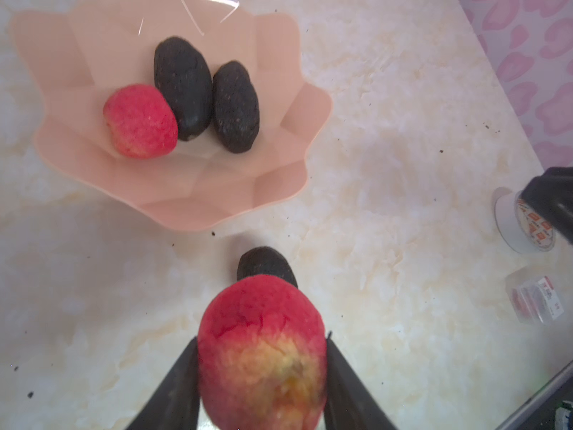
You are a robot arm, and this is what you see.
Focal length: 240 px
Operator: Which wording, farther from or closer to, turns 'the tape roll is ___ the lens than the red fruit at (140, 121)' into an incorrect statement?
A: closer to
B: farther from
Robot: A
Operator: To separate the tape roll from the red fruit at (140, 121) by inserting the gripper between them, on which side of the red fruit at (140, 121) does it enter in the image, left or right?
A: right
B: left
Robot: A
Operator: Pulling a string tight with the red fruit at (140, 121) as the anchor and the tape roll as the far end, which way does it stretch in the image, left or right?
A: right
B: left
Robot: A
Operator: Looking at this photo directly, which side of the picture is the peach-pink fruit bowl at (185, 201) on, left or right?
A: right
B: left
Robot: B
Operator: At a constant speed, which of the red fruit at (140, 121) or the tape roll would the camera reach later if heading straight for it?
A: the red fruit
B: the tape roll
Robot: B
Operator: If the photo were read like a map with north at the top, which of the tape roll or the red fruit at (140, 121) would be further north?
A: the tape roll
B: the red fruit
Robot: B
